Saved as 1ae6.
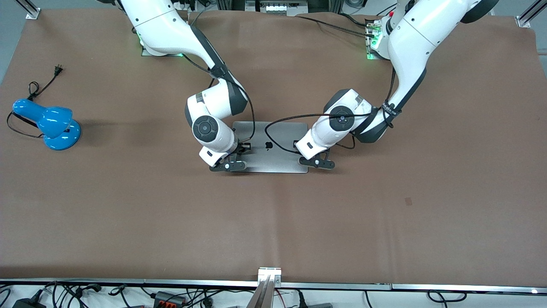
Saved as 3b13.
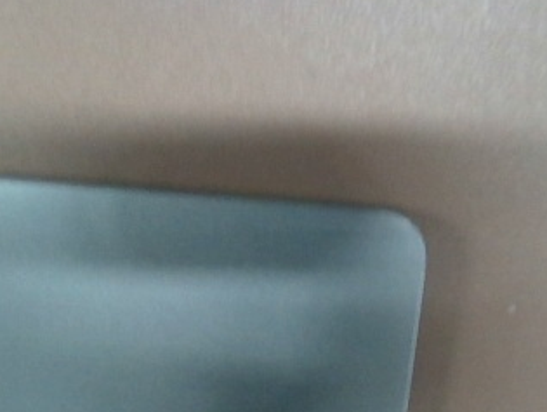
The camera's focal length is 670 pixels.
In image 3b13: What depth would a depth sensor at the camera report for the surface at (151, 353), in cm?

Around 15.1 centimetres

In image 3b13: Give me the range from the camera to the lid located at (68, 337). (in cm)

Around 15.3 centimetres

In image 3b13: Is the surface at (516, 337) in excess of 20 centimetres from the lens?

No

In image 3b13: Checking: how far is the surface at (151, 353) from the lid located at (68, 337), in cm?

Around 2.0 centimetres

